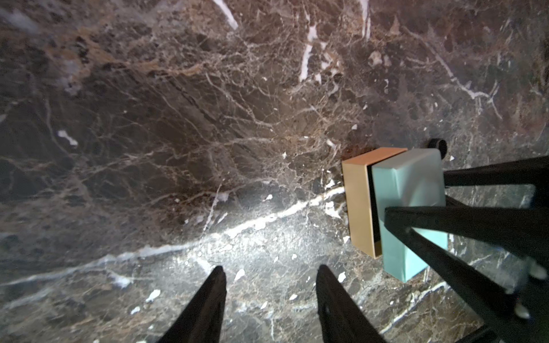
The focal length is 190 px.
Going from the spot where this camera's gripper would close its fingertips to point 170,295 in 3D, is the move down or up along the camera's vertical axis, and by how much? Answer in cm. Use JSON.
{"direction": "down", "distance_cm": 2.7}

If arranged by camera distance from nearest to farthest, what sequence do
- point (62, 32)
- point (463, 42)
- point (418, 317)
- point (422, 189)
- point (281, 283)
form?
1. point (62, 32)
2. point (422, 189)
3. point (281, 283)
4. point (463, 42)
5. point (418, 317)

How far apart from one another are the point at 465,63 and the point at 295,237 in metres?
0.271

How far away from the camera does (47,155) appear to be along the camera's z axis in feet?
0.309

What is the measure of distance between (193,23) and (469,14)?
11.71 inches

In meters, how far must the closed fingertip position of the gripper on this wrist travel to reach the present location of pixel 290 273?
0.073

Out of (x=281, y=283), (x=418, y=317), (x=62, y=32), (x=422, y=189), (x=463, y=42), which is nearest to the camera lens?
(x=62, y=32)

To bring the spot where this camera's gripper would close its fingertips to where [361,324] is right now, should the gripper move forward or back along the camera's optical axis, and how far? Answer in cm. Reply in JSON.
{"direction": "back", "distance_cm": 3.5}

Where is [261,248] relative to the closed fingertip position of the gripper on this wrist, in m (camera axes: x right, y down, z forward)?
(-0.006, 0.008, 0.050)

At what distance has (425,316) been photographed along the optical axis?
0.808ft

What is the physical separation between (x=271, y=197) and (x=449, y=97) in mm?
235

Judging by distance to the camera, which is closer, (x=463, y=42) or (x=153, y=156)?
(x=153, y=156)

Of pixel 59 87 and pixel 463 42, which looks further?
pixel 463 42

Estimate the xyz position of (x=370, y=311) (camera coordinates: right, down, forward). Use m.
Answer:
(0.108, 0.143, 0.204)

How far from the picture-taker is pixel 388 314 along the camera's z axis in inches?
8.51

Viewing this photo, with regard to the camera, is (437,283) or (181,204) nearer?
(181,204)

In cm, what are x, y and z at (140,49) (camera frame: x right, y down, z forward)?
(-7.0, -6.0, 10.4)

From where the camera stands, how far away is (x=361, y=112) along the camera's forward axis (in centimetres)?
16.9

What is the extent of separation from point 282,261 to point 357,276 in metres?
0.090

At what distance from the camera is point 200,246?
128 millimetres

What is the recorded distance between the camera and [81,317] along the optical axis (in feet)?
0.351

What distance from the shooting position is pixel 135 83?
0.105 meters

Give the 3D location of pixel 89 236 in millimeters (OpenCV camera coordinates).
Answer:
(-98, 36, 104)

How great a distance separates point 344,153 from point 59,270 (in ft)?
0.648

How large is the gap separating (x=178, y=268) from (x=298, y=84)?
144 millimetres

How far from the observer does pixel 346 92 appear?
6.32 inches

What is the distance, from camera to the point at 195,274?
12.8 cm
